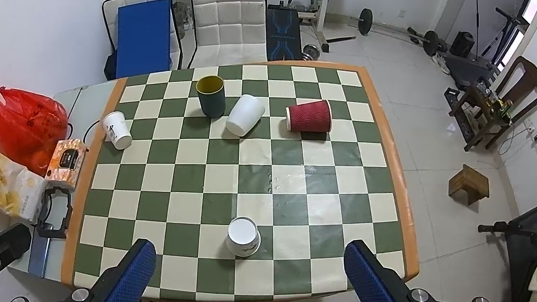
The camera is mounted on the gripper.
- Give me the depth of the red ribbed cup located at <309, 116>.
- around 60.9 centimeters
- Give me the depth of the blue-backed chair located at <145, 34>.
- around 112.2 centimeters
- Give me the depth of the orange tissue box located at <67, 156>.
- around 58.9 centimeters
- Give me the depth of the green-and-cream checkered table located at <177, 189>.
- around 59.8 centimeters
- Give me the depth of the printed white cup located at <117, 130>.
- around 62.0 centimeters
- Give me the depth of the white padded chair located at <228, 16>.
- around 122.0 centimeters
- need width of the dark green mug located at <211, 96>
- around 7.0 centimeters
